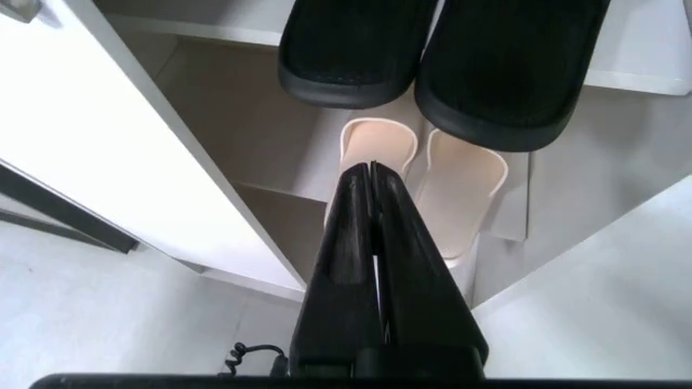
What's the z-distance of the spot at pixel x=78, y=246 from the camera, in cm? Close to 82.2 cm.
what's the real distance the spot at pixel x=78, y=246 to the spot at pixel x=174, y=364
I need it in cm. Just about 38.7 cm.
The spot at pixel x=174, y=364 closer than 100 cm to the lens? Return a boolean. true
